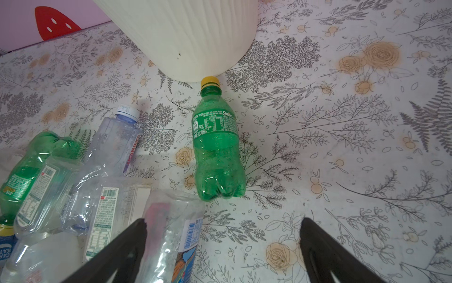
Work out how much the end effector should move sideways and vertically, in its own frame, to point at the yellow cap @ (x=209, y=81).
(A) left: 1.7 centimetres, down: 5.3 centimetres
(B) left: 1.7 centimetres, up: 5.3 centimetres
(B) left: 1.7 centimetres, up: 5.3 centimetres
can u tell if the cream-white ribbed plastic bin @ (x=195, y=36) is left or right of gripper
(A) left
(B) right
(A) left
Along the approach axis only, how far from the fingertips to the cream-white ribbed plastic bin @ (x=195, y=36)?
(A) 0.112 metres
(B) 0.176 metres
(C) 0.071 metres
(B) 0.176 metres
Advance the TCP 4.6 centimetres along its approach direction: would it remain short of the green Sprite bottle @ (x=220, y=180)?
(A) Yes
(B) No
(A) Yes
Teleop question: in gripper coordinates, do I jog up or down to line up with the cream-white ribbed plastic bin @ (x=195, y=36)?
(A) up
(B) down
(A) up
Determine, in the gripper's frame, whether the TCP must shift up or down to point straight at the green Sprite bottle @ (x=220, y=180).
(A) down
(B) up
(A) down
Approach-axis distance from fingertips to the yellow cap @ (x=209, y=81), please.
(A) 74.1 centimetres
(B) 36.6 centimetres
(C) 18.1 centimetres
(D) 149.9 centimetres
(C) 18.1 centimetres
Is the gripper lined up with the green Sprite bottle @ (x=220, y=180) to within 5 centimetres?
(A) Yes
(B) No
(A) Yes
